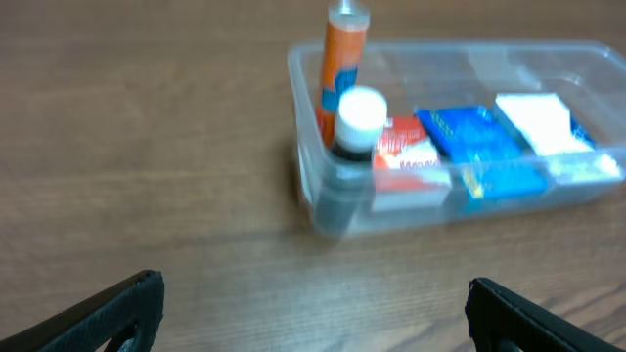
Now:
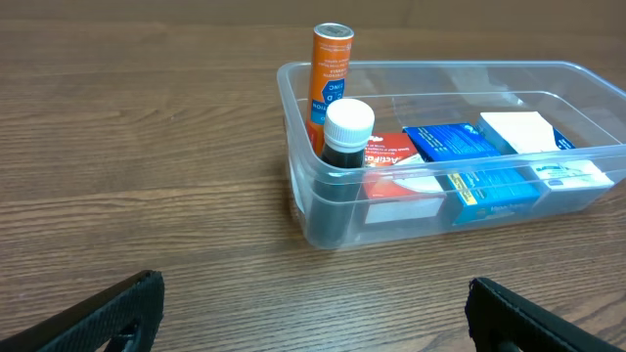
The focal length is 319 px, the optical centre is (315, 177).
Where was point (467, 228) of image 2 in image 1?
[471, 217]
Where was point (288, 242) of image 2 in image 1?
[294, 228]
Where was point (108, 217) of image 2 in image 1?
[118, 198]
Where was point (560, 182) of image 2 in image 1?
[569, 176]
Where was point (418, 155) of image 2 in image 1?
[428, 143]
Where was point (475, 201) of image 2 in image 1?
[482, 194]
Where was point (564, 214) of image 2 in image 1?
[570, 205]
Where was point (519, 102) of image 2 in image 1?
[539, 86]
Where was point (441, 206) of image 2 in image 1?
[447, 197]
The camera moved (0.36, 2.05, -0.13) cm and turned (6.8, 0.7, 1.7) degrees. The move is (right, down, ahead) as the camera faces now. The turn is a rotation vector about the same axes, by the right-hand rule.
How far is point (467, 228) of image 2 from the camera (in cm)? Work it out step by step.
Match in image 1: (471, 217)
Lens distortion: small
Corrected for the turn = (471, 217) rotated by (-6.8, -0.7, -1.7) degrees = (471, 251)
Disparity in y = 251 - 228 = 23 px
Pixels from centre = 251 - 177 = 74 px
Depth = (focal length * move down - pixels from centre * move ahead) / disparity = (319 * 2.05 - 74 * (-0.13)) / 23 = (653.95 - (-9.62)) / 23 = 663.57 / 23 = 28.9 cm
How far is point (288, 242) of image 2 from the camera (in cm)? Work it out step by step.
Match in image 1: (294, 228)
Lens distortion: small
Corrected for the turn = (294, 228) rotated by (-6.8, -0.7, -1.7) degrees = (292, 269)
Disparity in y = 269 - 242 = 27 px
Pixels from centre = 269 - 177 = 92 px
Depth = (focal length * move down - pixels from centre * move ahead) / disparity = (319 * 2.05 - 92 * (-0.13)) / 27 = (653.95 - (-11.96)) / 27 = 665.91 / 27 = 24.7 cm
